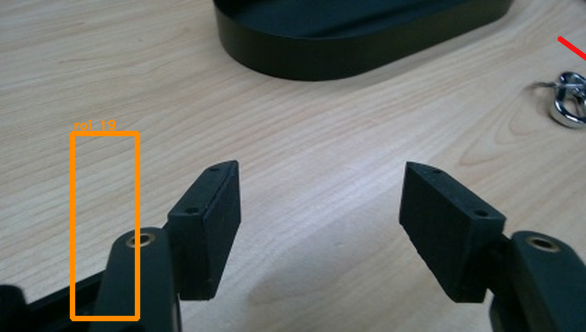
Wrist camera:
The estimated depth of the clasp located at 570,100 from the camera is 7.4 inches.
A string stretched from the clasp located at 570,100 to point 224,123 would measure 8.6 inches.
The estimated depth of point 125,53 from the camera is 9.1 inches.
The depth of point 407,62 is 8.7 inches.
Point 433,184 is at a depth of 3.3 inches.
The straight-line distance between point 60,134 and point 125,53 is 3.5 inches.
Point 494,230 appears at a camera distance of 2.6 inches.
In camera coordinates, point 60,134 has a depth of 6.9 inches.
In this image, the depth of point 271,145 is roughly 6.7 inches.
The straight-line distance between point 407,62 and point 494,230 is 7.2 inches.
